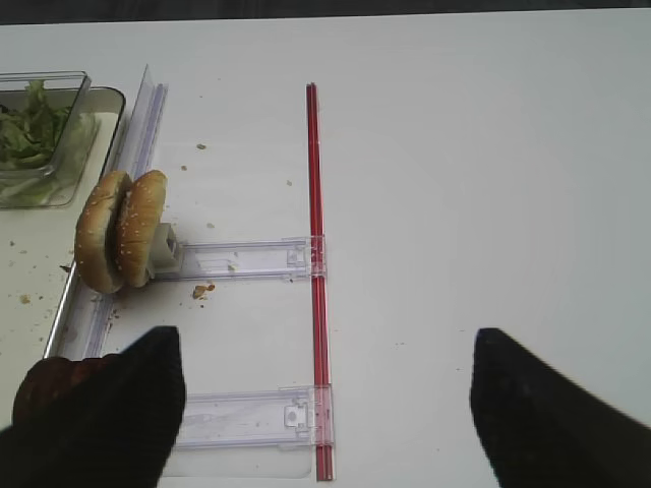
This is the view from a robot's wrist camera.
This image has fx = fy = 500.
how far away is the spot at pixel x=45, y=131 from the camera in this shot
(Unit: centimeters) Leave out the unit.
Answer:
46.2
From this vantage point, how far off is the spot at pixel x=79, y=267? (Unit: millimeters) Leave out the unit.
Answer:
334
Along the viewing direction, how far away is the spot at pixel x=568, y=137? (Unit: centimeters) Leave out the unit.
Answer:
50.0
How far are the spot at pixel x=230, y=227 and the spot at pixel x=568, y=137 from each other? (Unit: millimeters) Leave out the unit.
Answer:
344
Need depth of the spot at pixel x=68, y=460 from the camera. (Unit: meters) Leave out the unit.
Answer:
0.071
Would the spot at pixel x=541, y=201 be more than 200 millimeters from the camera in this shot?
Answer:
yes
